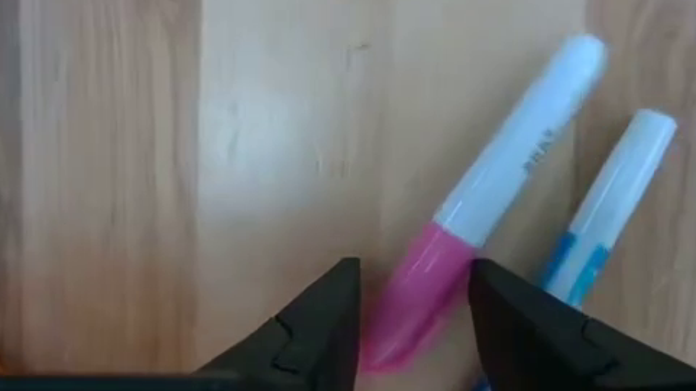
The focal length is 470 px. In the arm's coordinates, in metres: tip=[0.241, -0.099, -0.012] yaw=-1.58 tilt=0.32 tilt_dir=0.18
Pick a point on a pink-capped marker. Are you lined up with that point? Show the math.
Pink-capped marker: pixel (491, 203)
Where the gripper would land: (419, 282)
Error right in the image ≈ 0.015 m
Error up in the image ≈ 0.019 m
Image right, in the arm's axes = (cos(yaw), sin(yaw)) = (cos(-1.58), sin(-1.58)) = (-0.009, -1.000)
Image up, in the arm's axes = (-sin(yaw), cos(yaw)) = (1.000, -0.009)
Move = error right × image right + error up × image up = 0.015 × (-0.009, -1.000) + 0.019 × (1.000, -0.009) = (0.019, -0.015) m
Goal = tip + move = (0.241, -0.099) + (0.019, -0.015) = (0.260, -0.114) m
Distance to move = √(0.019² + (-0.015)²) = 0.024 m
Lined up (within 0.02 m)? 0.024 ≥ 0.02, so no
